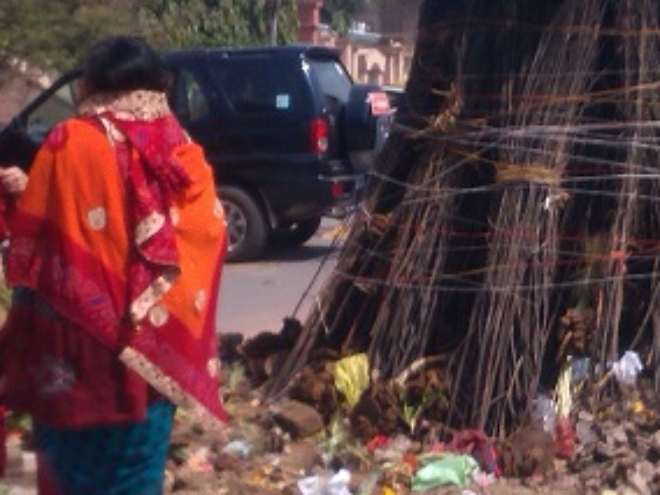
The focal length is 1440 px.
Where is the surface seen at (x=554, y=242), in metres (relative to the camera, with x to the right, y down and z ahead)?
(0.93, -0.02, 5.98)

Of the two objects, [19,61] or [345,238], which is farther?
[19,61]

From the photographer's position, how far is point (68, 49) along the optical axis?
20.1 m

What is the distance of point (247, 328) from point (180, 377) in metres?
5.33

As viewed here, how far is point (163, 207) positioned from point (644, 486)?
2211 mm

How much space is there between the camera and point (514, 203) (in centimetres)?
601

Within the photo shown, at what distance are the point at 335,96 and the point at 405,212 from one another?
6730 mm

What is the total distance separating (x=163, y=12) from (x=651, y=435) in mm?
23300

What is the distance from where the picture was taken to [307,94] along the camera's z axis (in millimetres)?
12691

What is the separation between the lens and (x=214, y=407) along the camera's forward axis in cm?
461

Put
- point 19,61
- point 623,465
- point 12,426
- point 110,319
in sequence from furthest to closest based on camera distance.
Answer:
1. point 19,61
2. point 12,426
3. point 623,465
4. point 110,319

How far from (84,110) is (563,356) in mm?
2474

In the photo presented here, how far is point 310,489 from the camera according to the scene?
5541 millimetres

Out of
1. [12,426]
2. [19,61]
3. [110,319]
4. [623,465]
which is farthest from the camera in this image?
[19,61]

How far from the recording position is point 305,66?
502 inches

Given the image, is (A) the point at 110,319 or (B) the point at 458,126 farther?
(B) the point at 458,126

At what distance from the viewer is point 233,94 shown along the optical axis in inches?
507

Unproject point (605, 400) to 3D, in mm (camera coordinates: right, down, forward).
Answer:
(1128, 628, 5930)

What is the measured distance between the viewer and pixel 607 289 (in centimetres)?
600

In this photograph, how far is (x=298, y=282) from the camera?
40.2 ft

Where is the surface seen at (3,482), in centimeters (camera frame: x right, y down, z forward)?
(-138, 99, 613)

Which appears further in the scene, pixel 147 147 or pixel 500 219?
pixel 500 219

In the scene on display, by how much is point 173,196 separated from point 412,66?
8.82 feet
